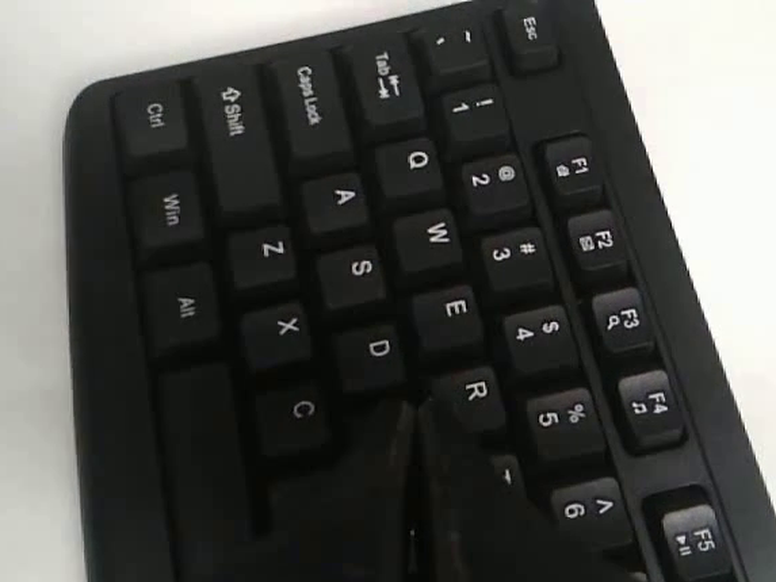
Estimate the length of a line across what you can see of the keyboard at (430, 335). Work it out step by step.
Physical size ≈ 14.4 cm
Endpoints: (71, 354), (704, 321)
Size in pixels = √((704 - 71)² + (354 - 321)²) = 634 px
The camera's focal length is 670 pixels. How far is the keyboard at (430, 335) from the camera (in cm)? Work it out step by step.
Depth = focal length · physical size / size in pixels = 670 · 14.4 / 634 = 15.2 cm
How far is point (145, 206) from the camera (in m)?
0.158
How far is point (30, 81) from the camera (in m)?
0.179
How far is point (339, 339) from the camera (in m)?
0.149
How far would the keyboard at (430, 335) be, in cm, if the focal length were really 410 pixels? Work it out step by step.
Depth = focal length · physical size / size in pixels = 410 · 14.4 / 634 = 9.3 cm
